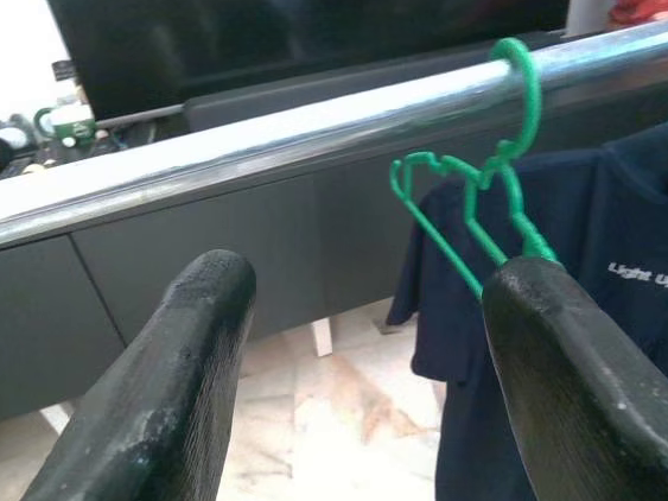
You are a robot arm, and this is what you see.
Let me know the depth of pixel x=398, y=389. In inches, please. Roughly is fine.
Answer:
Roughly 42 in
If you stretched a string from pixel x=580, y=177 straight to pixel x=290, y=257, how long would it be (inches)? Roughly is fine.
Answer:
Roughly 22 in
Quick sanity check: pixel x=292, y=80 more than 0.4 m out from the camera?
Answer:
Yes
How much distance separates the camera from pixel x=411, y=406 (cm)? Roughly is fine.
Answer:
Roughly 102 cm
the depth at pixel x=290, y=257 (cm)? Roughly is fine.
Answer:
Roughly 83 cm
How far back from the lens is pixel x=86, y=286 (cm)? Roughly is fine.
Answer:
Roughly 73 cm
